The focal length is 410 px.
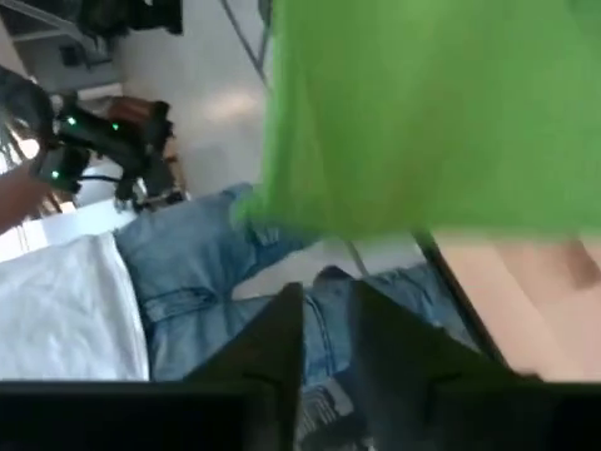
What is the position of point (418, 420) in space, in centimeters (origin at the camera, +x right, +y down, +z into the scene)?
(1.9, 3.1, 6.5)

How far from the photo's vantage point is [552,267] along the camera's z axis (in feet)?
0.693

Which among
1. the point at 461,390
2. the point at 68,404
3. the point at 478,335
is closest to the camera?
the point at 68,404

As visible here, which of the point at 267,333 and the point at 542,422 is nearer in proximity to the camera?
the point at 542,422

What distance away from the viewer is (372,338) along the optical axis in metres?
0.085

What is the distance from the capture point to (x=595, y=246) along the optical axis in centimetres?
18.9

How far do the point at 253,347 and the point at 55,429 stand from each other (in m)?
0.036

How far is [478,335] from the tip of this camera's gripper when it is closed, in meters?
0.210

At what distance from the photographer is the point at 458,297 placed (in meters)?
0.282

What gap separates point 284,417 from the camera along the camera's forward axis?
65 millimetres

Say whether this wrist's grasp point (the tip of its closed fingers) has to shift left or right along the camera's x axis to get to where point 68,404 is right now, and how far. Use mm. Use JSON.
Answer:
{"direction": "left", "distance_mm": 26}

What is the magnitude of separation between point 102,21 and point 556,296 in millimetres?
677

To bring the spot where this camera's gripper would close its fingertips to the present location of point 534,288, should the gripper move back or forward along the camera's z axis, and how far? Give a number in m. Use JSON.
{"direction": "forward", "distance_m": 0.116}

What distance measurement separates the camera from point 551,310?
0.220m

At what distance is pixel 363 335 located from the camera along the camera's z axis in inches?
3.59

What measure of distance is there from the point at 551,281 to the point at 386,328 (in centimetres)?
17.8

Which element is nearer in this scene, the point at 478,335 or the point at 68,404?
the point at 68,404

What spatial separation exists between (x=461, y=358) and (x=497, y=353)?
23.6cm

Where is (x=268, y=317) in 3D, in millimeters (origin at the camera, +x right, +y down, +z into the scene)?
(-7, 18, 81)

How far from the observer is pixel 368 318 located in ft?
0.285

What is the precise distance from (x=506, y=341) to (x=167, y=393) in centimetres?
27.0

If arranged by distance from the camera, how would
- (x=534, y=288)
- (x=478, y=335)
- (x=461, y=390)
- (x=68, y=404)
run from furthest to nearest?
1. (x=478, y=335)
2. (x=534, y=288)
3. (x=461, y=390)
4. (x=68, y=404)

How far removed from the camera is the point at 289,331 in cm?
7.5

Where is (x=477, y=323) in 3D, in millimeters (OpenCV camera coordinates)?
(118, 66, 275)

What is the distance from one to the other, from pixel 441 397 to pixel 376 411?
0.033m

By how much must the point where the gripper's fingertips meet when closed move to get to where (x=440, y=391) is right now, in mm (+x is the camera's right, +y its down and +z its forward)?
(13, 4, -52)
